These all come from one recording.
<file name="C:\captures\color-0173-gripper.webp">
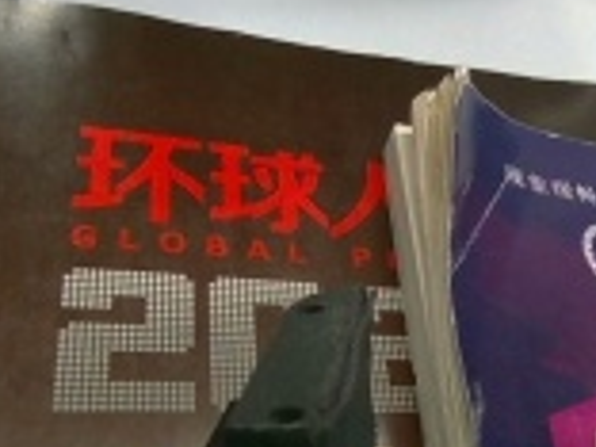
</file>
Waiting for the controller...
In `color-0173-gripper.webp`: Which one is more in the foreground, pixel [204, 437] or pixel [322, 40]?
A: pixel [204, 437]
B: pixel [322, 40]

A

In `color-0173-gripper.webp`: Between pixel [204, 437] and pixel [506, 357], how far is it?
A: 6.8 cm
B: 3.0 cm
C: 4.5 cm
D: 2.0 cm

C

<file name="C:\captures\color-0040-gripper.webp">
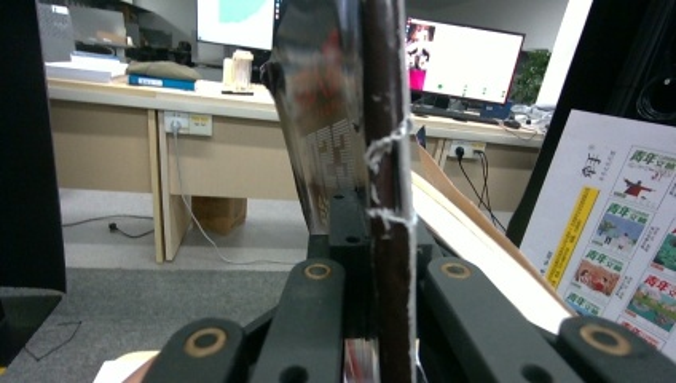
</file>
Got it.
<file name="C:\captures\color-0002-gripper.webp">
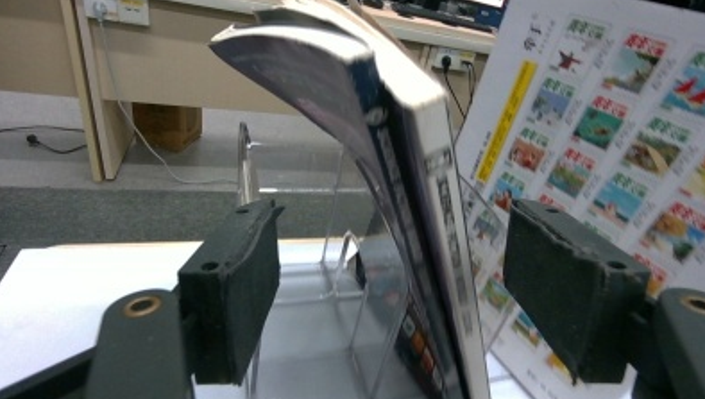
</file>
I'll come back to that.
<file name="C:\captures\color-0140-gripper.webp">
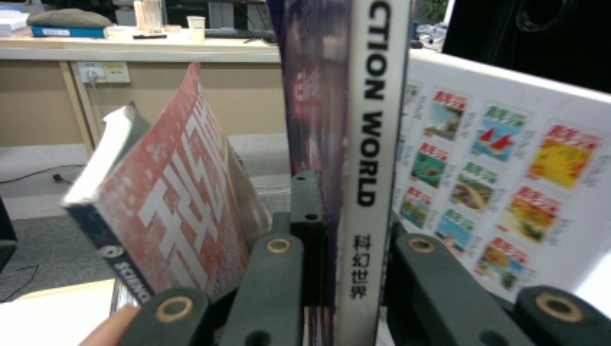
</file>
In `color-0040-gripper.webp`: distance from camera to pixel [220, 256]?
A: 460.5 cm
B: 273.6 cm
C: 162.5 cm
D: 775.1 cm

C

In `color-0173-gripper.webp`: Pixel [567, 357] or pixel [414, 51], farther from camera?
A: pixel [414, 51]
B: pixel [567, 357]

A

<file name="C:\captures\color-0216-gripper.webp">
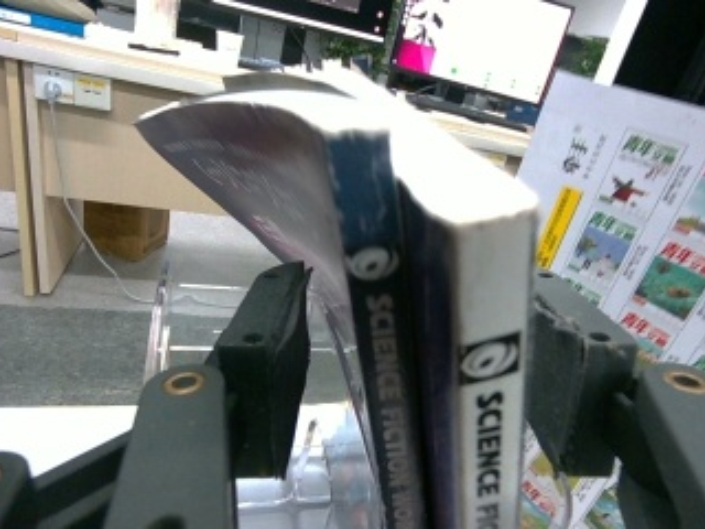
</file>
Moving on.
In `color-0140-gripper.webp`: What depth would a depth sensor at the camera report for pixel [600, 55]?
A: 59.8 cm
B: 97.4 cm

B

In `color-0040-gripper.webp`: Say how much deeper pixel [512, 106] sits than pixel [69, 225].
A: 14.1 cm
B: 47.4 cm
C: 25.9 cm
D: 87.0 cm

C

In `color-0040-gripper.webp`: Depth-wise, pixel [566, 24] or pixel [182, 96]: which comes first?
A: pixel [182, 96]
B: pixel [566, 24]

A

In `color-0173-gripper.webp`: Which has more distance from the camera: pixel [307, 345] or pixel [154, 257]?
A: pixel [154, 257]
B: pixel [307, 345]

A

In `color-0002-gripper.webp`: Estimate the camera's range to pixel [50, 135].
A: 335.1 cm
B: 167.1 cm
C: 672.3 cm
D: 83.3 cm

B

